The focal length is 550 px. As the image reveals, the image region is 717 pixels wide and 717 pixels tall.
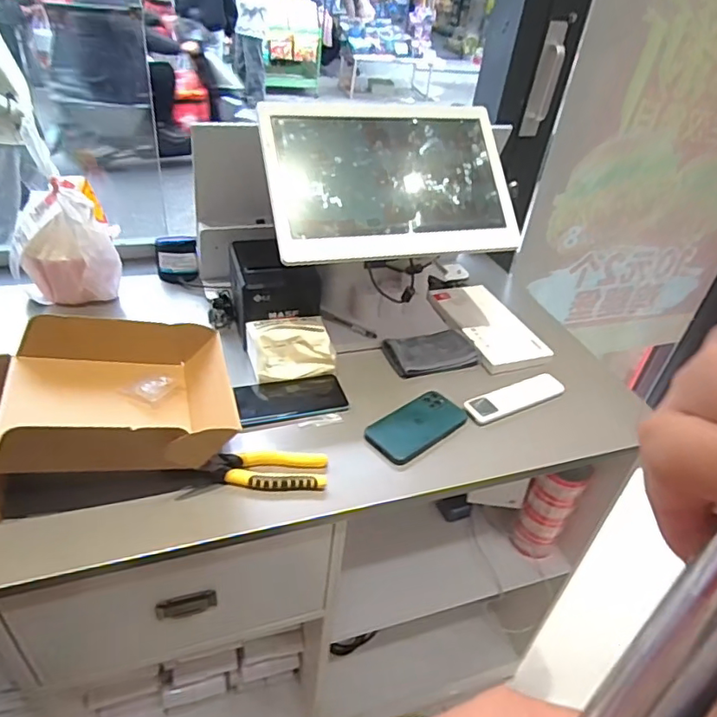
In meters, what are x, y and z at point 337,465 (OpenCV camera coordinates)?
(-0.027, 0.138, 0.714)

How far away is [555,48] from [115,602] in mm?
1127

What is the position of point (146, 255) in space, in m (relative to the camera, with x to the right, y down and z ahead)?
(-0.447, -0.218, 1.166)

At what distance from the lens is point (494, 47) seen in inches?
40.43

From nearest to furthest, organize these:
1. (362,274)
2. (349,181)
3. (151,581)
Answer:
(151,581), (349,181), (362,274)

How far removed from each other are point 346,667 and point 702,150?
1429 mm

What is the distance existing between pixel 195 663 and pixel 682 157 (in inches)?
58.66

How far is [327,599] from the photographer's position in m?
0.815

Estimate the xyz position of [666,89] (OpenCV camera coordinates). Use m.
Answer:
(0.649, -0.566, 1.163)

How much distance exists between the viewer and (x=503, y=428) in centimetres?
78.4

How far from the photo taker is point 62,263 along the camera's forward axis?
0.872 m

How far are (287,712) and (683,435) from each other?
4.098ft

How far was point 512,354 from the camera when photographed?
2.968 feet

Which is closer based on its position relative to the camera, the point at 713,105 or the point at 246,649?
the point at 246,649

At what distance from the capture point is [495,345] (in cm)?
91.7

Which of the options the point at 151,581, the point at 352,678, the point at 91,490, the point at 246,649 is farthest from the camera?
the point at 352,678

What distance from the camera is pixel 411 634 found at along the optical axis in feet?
3.935

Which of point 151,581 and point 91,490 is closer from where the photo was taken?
point 91,490

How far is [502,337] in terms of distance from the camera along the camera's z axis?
3.076ft

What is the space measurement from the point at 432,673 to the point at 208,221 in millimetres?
1024

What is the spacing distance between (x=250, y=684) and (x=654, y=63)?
1506mm

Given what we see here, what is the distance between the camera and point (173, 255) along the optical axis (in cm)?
99.6
